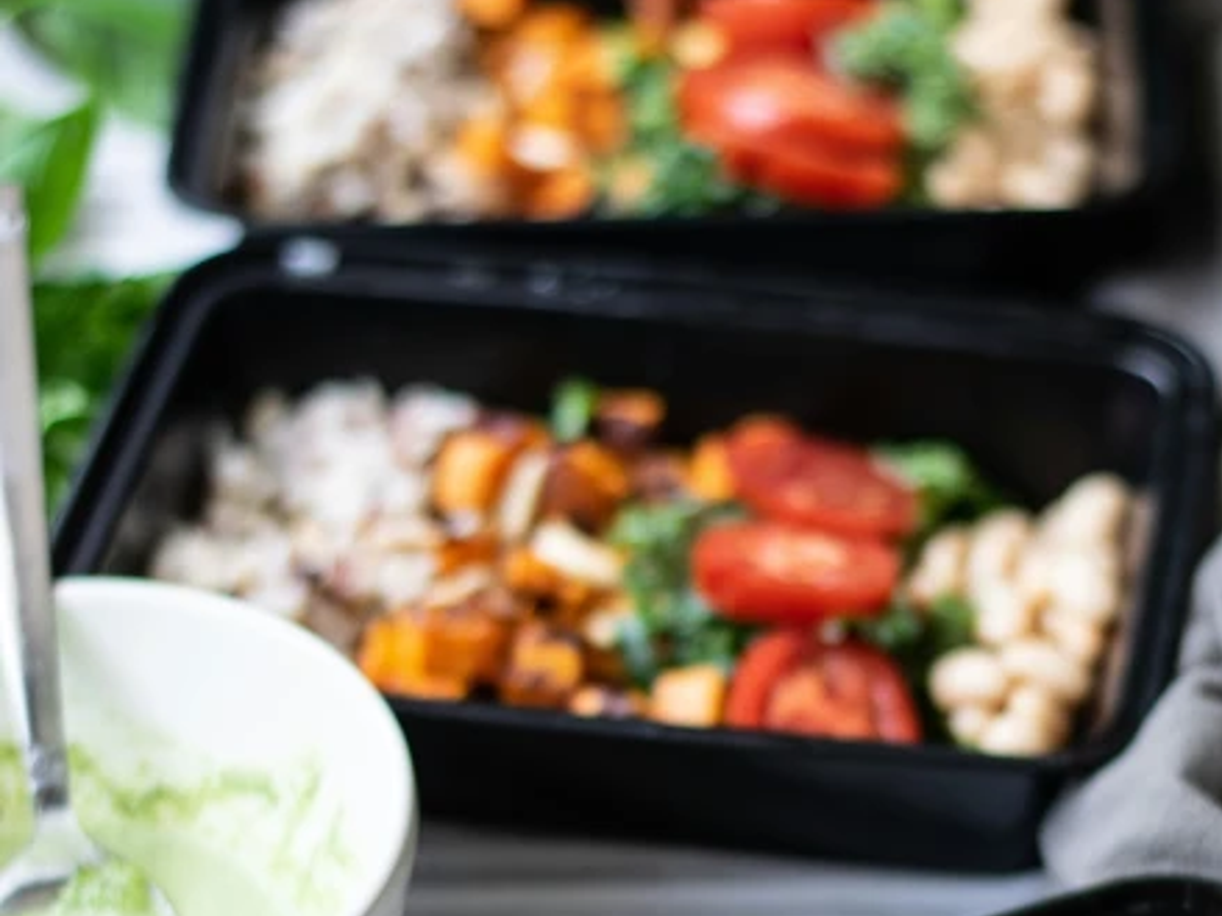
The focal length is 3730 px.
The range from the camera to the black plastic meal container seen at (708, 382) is 78.3 cm.
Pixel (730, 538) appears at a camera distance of 73.4 cm.
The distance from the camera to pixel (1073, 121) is 86.0 cm.
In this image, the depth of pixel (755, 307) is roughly 77.1 cm.
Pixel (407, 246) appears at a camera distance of 79.0 cm.
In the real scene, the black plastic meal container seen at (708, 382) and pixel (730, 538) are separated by 6.2 cm, point to point.
